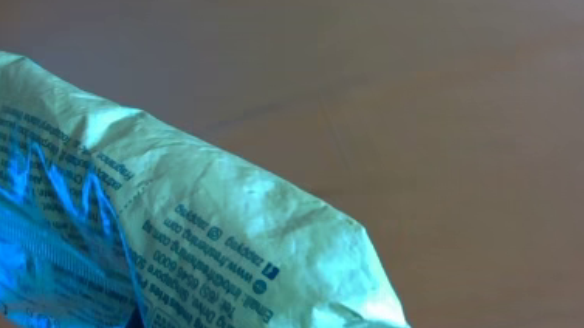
Checking the spot at pixel (x=137, y=186) against the spot at pixel (x=203, y=85), the one with less depth is the spot at pixel (x=137, y=186).
Of the spot at pixel (x=140, y=248) and the spot at pixel (x=463, y=8), the lower depth value goes to the spot at pixel (x=140, y=248).
Seen from the camera, the spot at pixel (x=547, y=105) lies at a depth of 20 cm.
The depth of the spot at pixel (x=375, y=58) is 19 cm.
Relative to the camera, the spot at pixel (x=313, y=150) sits at a depth of 21 cm.
